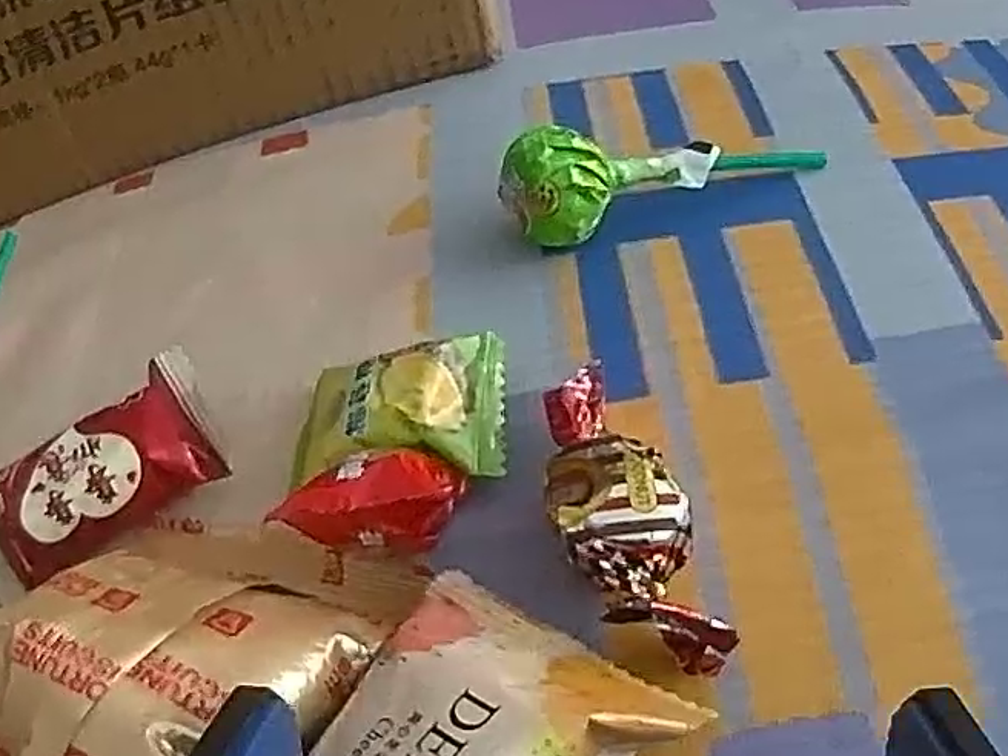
Would a block dropped immediately to the image-right of the red square packet at x=105, y=487 crowd the space between the red square packet at x=105, y=487 and the twist-wrapped sweet? -> Yes
Copying the photo's arrangement of the red square packet at x=105, y=487 and the twist-wrapped sweet onto a shelf, which side would the red square packet at x=105, y=487 occupy, left or right? -> Left
If this photo were flipped upside down, would the twist-wrapped sweet appear below the light green packet at x=412, y=403? -> No
In standard image coordinates, is the x value of the gold crinkled biscuit bag at x=151, y=672 less than half the image width? -> Yes
To get the gold crinkled biscuit bag at x=151, y=672 more centred, should the arm rotate the camera a bit left? -> Yes
